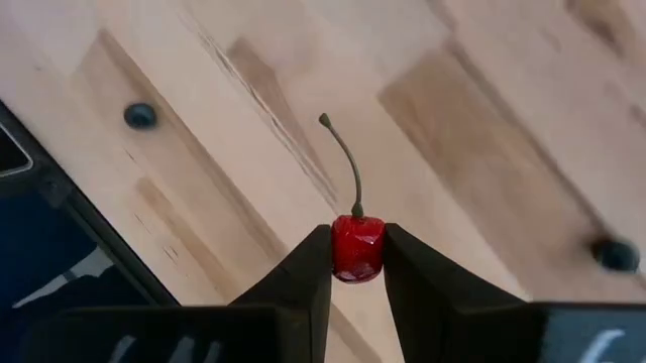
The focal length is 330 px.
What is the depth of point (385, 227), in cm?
10.2
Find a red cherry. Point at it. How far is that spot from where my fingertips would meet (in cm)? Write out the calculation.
Where the fingertips would meet: at (361, 238), depth ≈ 10.9 cm
Red cherry: at (357, 232), depth ≈ 9.8 cm
Ahead = object depth − fingertip depth = 9.8 − 10.9 = -1.1 cm
Right of the fingertips ≈ -0.2 cm
Down from the fingertips ≈ -0.4 cm
Distance = √(ahead² + right² + down²) = √((-1.1)² + (-0.2)² + (-0.4)²) = 1.2 cm
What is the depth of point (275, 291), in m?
0.063
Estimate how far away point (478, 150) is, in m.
0.140
